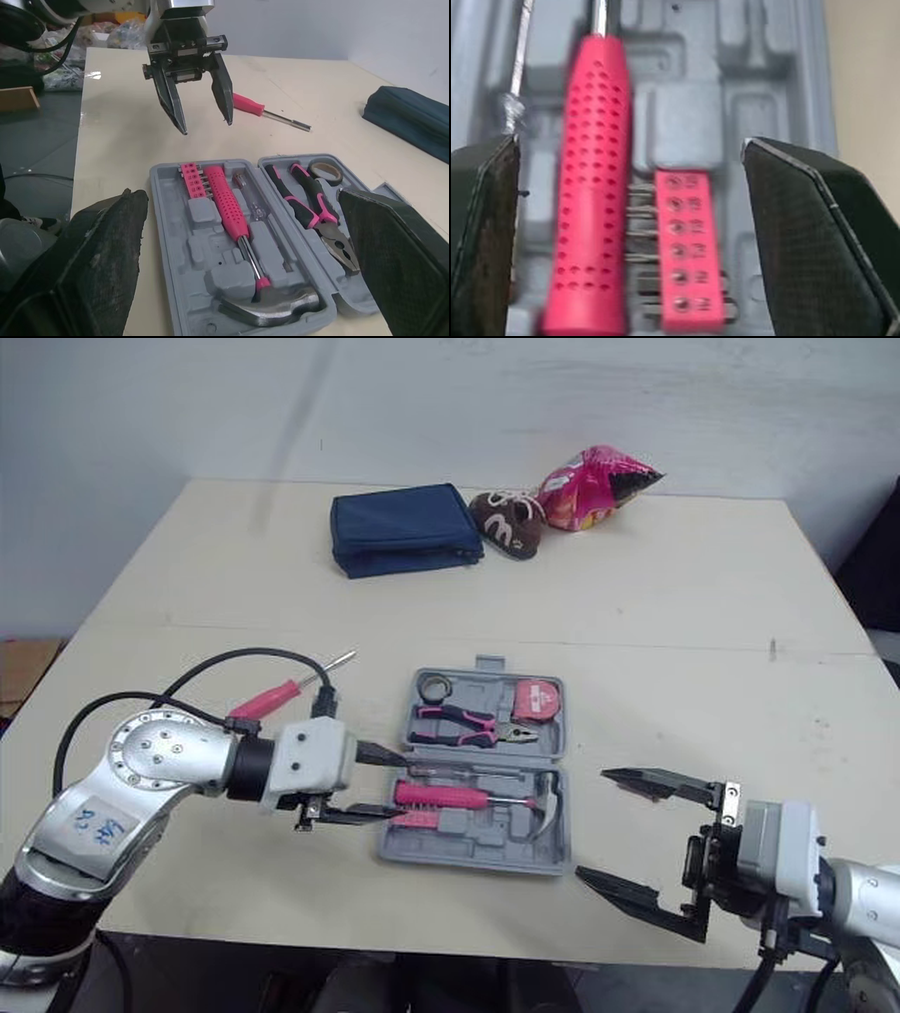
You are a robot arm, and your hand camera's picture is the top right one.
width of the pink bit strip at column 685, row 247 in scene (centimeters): 1.7
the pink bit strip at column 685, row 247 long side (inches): 1.8
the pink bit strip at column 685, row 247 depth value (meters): 0.158
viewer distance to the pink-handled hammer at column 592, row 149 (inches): 6.8
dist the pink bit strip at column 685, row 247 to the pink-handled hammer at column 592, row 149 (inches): 1.6
